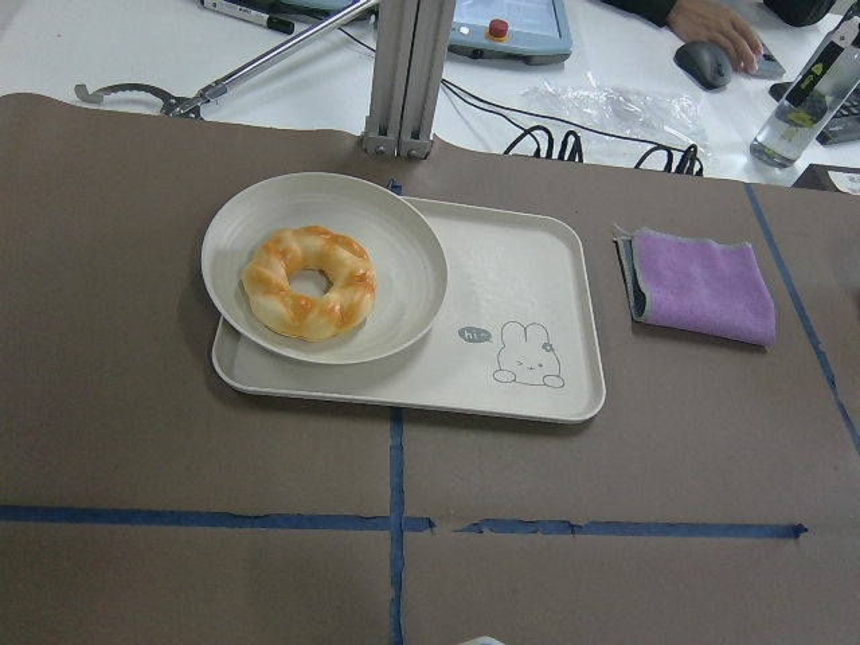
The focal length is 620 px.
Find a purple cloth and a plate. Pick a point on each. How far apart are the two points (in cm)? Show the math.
Purple cloth: pixel (694, 285), depth ≈ 58.4 cm
Plate: pixel (354, 207), depth ≈ 56.9 cm
Difference in the image plane ≈ 32.3 cm
Depth difference = 58.4 − 56.9 = 1.5 cm
Straight-line distance = √(difference in the image plane² + depth difference²) = √(32.3² + 1.5²) = 32.3 cm
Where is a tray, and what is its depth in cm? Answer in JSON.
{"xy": [508, 350], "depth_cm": 52.4}
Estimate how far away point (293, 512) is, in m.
0.419
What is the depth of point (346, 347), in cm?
49.0
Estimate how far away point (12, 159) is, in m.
0.557
